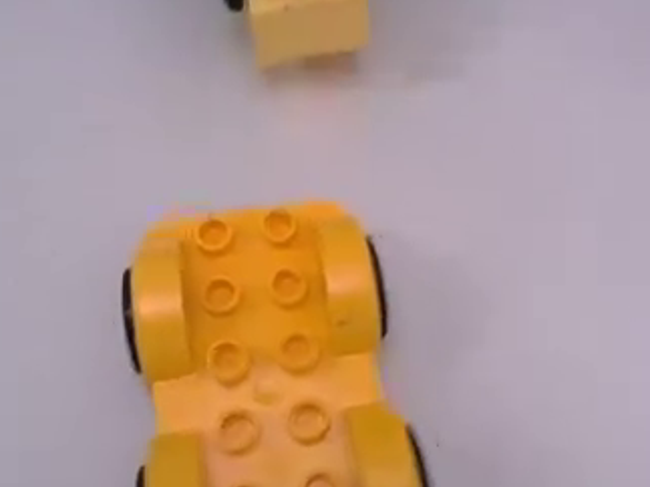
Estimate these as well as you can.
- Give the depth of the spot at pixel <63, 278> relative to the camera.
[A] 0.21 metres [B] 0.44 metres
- A
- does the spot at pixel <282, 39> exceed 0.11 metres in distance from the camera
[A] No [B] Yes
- B
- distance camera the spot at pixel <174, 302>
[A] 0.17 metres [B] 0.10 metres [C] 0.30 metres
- A
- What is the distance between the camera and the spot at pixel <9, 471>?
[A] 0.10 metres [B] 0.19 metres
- B
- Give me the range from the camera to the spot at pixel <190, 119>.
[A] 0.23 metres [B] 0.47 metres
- A
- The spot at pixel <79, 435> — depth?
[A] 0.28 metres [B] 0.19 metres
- B
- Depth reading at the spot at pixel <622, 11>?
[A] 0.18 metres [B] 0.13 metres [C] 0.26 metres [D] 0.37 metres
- C
